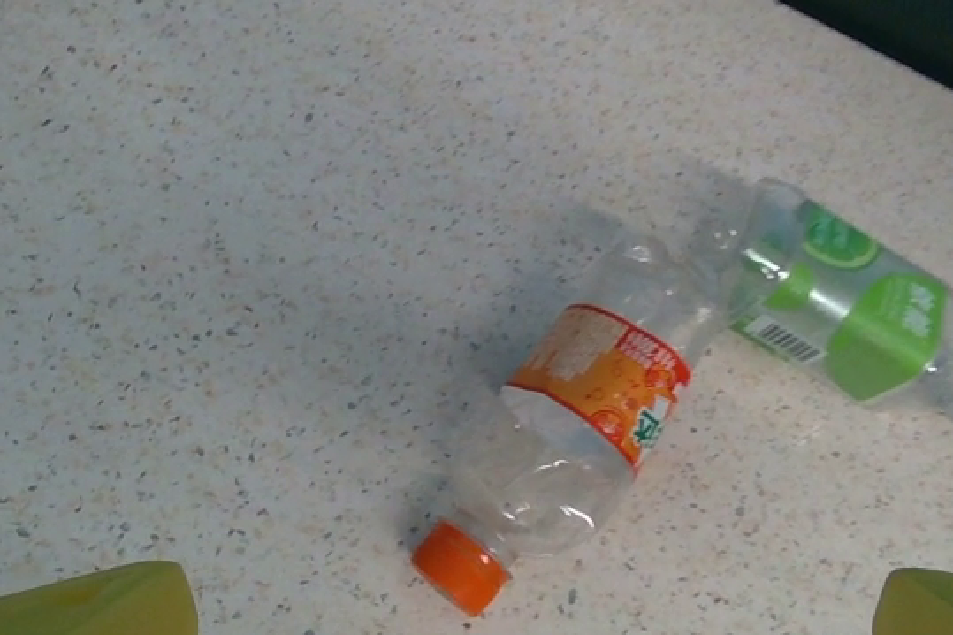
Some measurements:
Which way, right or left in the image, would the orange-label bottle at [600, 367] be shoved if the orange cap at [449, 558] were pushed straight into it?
right
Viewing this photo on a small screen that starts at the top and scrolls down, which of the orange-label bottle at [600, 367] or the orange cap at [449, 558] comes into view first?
the orange-label bottle
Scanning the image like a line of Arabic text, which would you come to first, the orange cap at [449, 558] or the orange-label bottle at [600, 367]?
the orange-label bottle
